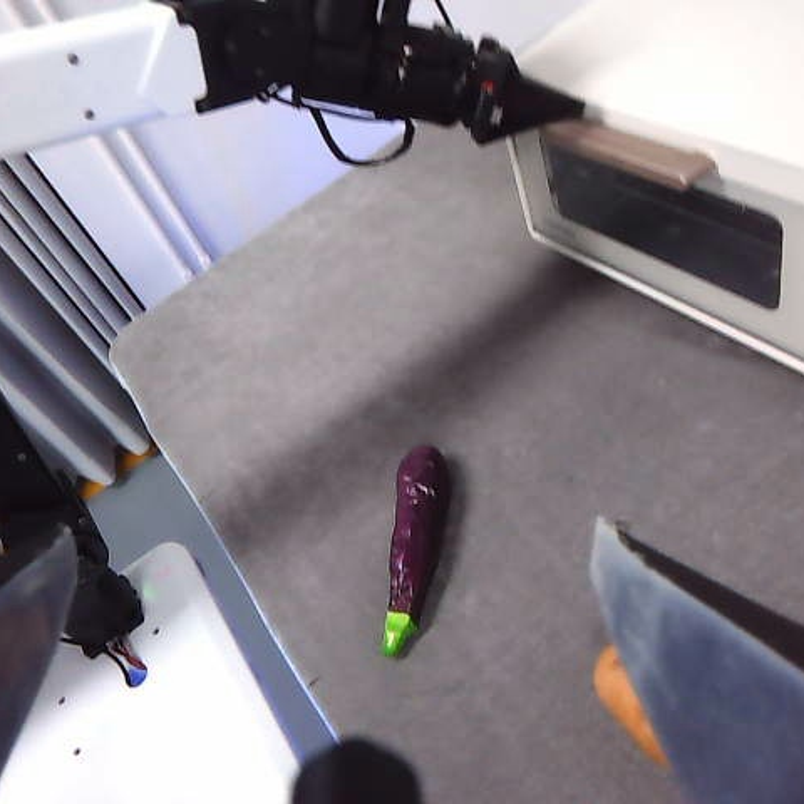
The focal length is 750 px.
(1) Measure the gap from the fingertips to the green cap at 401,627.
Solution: 2.9 cm
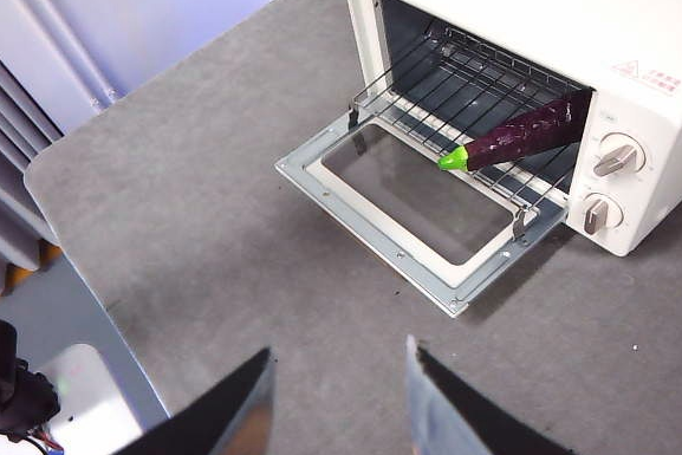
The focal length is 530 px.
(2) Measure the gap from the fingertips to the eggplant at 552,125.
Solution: 44.0 cm
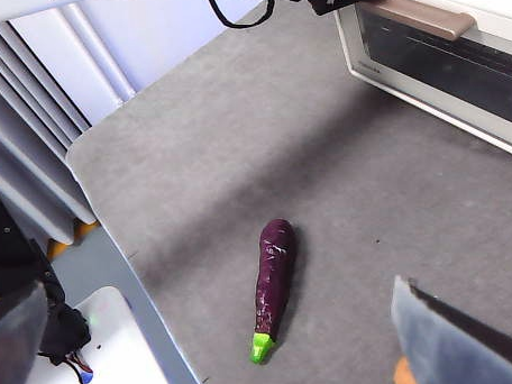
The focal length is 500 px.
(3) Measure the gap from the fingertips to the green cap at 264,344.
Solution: 2.8 cm
